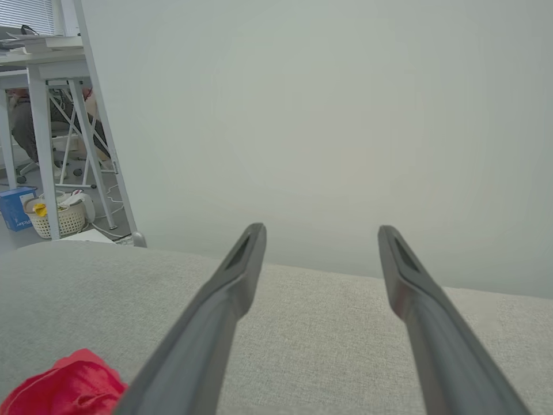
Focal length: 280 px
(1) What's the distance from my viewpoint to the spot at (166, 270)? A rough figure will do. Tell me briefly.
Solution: Its depth is about 17 inches.
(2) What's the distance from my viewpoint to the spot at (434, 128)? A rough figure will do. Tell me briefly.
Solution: Its depth is about 17 inches.
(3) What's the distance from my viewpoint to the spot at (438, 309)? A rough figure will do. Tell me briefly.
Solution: Its depth is about 3 inches.
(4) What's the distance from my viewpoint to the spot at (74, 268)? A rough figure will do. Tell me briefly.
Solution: Its depth is about 18 inches.
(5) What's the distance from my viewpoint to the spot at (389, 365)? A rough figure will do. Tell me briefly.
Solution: Its depth is about 10 inches.
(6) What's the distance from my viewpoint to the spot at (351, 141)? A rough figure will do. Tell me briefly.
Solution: Its depth is about 19 inches.
